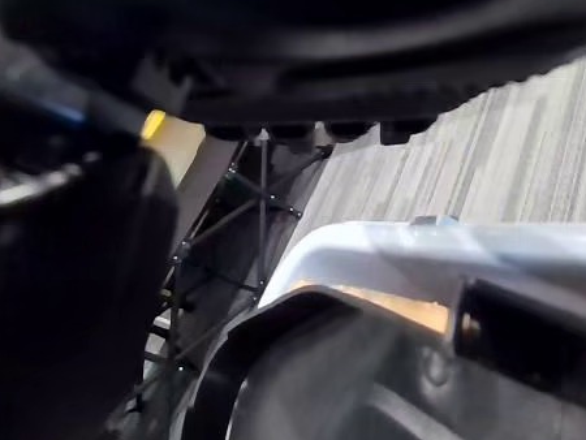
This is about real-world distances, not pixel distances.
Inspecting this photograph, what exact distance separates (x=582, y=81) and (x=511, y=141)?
0.152 metres

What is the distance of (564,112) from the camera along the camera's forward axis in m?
0.737

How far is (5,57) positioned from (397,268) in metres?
0.128

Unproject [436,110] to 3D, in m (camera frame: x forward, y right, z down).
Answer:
(0.068, 0.025, -0.019)

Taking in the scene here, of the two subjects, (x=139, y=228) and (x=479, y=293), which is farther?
(x=479, y=293)

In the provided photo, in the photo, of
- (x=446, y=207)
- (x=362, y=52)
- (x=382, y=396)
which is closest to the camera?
(x=362, y=52)

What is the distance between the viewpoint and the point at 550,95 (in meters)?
0.776

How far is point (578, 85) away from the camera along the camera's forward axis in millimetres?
740

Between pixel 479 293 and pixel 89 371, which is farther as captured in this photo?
pixel 479 293

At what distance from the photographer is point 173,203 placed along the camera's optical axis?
73mm

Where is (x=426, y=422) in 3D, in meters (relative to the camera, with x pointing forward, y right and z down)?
(0.131, 0.044, 0.066)

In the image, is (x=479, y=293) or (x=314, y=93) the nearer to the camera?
(x=314, y=93)

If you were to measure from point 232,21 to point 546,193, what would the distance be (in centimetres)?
78.7

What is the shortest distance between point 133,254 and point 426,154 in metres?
0.990

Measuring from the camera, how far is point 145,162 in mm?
64

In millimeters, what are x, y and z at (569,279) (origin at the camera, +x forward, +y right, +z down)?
(102, 70, 15)

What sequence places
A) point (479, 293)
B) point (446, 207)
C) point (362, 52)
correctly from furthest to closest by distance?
point (446, 207)
point (479, 293)
point (362, 52)

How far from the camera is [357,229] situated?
17.9 cm

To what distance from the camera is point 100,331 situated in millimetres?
67

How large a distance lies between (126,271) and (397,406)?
0.111m

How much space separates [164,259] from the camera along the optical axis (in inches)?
2.92

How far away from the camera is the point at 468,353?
10.5 cm
